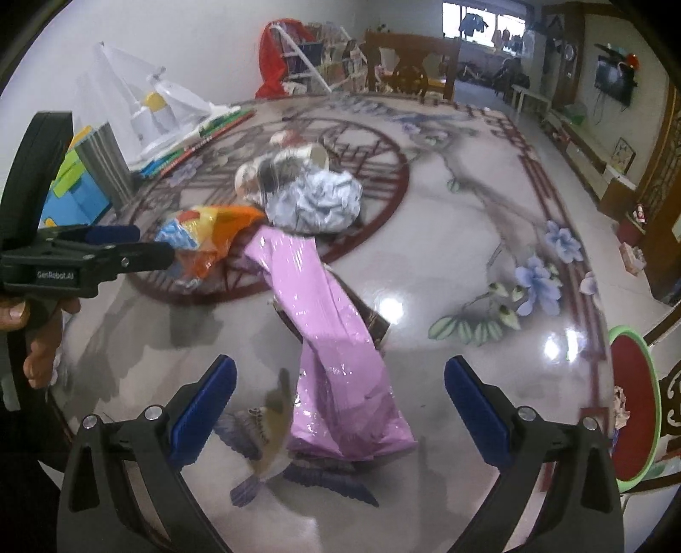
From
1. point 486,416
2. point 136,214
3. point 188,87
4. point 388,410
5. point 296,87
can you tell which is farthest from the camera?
point 296,87

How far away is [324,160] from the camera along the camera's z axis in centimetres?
22.9

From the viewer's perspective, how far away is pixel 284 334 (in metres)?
0.185

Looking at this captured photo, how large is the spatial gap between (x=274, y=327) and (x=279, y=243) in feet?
0.249

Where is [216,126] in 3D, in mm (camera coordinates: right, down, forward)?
(-272, -353, 450)

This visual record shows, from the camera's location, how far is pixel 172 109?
41.4 cm

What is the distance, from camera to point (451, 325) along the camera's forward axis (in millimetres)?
177

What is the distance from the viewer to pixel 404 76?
83.8 cm

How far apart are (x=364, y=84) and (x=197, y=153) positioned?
141.5cm

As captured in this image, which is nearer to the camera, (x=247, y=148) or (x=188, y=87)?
(x=247, y=148)

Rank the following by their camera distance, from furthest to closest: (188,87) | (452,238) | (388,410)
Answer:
(188,87), (452,238), (388,410)

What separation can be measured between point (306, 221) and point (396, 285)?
89 millimetres

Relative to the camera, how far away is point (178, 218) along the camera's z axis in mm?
173

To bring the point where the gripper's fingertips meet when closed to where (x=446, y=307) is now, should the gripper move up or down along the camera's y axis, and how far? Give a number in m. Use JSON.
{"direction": "up", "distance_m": 0.021}

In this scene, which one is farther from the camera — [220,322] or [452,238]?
[452,238]

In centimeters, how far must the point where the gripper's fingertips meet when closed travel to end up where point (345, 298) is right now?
3.1

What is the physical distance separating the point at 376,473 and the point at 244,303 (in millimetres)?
159

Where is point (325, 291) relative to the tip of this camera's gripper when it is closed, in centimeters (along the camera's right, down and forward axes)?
(-0.9, -3.4, 0.2)

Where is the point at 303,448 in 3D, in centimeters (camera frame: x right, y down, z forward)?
(-2.1, 9.2, 12.8)

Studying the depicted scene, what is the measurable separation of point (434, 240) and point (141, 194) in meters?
0.490

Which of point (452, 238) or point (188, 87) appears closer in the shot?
point (452, 238)

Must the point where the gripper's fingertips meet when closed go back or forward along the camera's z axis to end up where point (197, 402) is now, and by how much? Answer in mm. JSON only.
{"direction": "back", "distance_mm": 56}

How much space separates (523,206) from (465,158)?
0.115 m

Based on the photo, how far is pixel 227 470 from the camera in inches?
5.09

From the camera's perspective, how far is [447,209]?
24.9 centimetres

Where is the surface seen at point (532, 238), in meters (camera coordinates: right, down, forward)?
(0.202, -0.051, 0.219)

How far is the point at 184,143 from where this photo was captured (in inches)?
15.37
